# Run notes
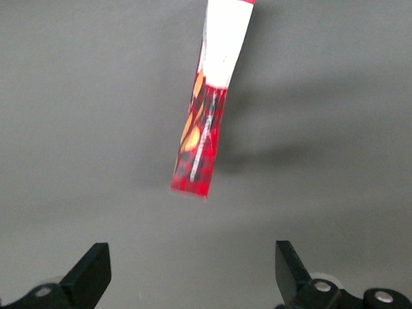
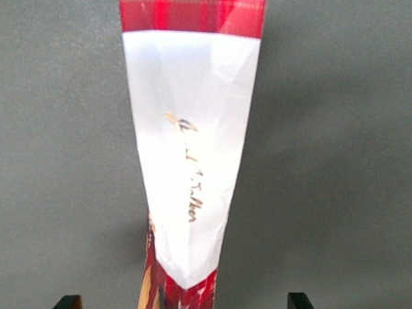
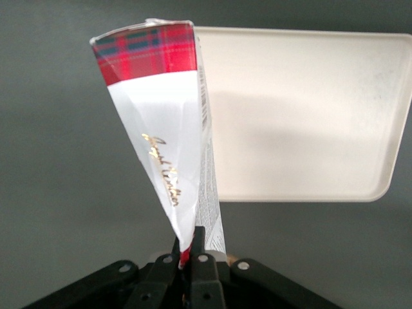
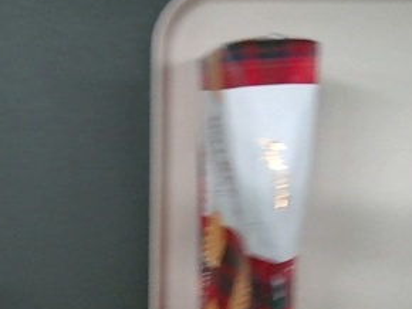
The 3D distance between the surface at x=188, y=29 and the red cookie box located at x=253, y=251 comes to 17 centimetres.
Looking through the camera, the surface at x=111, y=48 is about 33 centimetres away.
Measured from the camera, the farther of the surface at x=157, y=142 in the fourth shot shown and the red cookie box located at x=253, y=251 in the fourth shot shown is the surface at x=157, y=142 in the fourth shot shown.
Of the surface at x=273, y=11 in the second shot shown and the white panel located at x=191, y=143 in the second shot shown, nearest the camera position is the white panel located at x=191, y=143 in the second shot shown.
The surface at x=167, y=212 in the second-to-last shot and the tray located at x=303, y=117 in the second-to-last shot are 34 centimetres apart.
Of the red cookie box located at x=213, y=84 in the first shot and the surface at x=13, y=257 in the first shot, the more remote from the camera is the surface at x=13, y=257 in the first shot.
